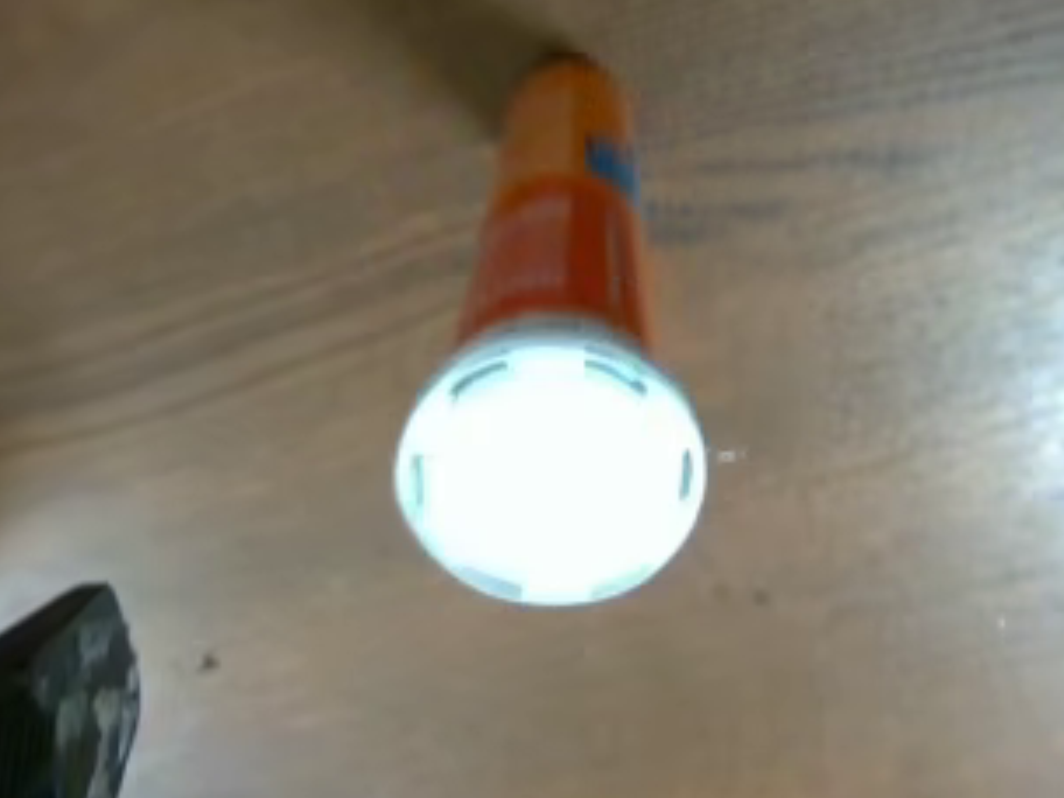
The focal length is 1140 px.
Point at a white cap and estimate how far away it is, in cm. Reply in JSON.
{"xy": [551, 446], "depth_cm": 12.4}
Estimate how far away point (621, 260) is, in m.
0.15
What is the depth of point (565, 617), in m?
0.30
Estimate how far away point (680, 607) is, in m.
0.30
